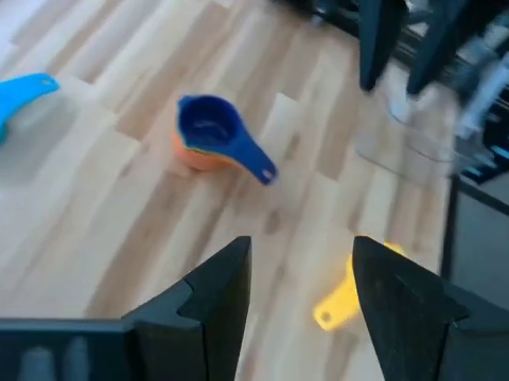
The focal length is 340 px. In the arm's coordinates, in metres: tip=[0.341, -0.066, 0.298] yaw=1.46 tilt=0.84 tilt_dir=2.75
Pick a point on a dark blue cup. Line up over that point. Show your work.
Dark blue cup: pixel (215, 131)
Spot straight below the gripper: (204, 327)
Error right in the picture ≈ -0.011 m (measured in the arm's xy plane; from this camera angle, the point appears right of the landing spot)
Error up in the picture ≈ 0.231 m
Picture right, in the arm's axes = (cos(yaw), sin(yaw)) = (cos(1.46), sin(1.46)) = (0.111, 0.994)
Picture up, in the arm's axes = (-sin(yaw), cos(yaw)) = (-0.994, 0.111)
Move = error right × picture right + error up × picture up = -0.011 × (0.111, 0.994) + 0.231 × (-0.994, 0.111) = (-0.231, 0.015) m
New position = tip + move = (0.341, -0.066) + (-0.231, 0.015) = (0.110, -0.051) m
Length of the move = √((-0.231)² + 0.015²) = 0.231 m
Already lined up (within 0.02 m)? 0.231 ≥ 0.02, so no
